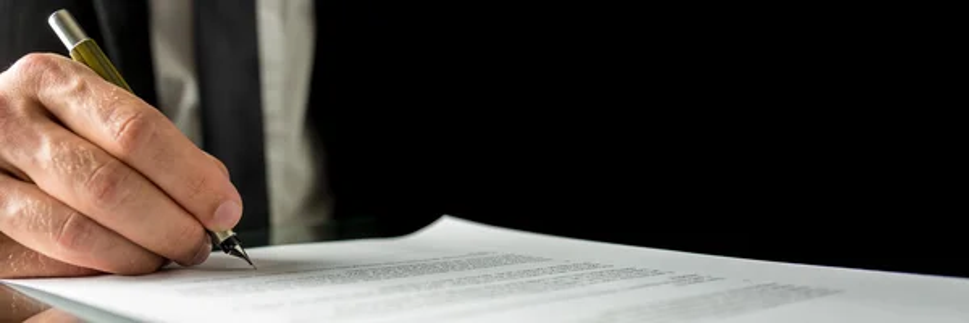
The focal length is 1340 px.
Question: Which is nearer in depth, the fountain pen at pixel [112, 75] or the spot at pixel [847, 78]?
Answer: the fountain pen at pixel [112, 75]

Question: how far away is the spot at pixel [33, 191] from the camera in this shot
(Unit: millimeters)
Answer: 496 millimeters

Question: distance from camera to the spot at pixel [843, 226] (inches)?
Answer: 25.5 inches

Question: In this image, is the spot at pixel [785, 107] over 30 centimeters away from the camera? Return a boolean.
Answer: true

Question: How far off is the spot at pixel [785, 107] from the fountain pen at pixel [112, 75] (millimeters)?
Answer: 328 millimeters

